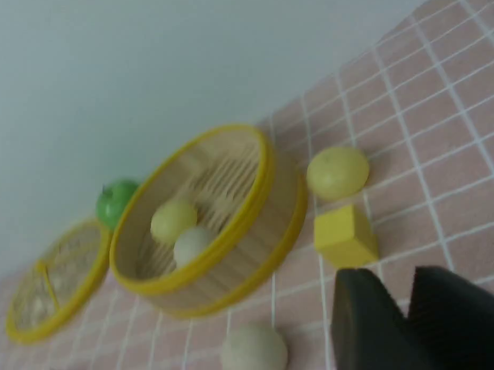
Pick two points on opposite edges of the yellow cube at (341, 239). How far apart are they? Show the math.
Actual span: about 4.6 cm
Endpoints: (315, 249), (371, 229)
Span in pixels = sqrt((371 - 315)^2 + (249 - 229)^2) = 59 px
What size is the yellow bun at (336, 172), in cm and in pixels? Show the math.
Actual span: about 5.4 cm
Endpoints: (307, 181), (369, 164)
Span in pixels = sqrt((369 - 307)^2 + (181 - 164)^2) = 64 px
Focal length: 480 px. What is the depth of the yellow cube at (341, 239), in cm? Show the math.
Distance = focal length * actual span / span in pixels = 480 * 4.6 / 59 = 37.4 cm
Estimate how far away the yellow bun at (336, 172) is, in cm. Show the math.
Distance = focal length * actual span / span in pixels = 480 * 5.4 / 64 = 40.5 cm
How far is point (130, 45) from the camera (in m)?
0.542
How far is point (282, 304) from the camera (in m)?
0.401
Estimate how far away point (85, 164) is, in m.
0.680
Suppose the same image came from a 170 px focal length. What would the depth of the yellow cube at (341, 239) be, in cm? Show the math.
Distance = focal length * actual span / span in pixels = 170 * 4.6 / 59 = 13.3 cm
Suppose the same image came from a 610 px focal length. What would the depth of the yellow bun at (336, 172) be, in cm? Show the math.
Distance = focal length * actual span / span in pixels = 610 * 5.4 / 64 = 51.5 cm
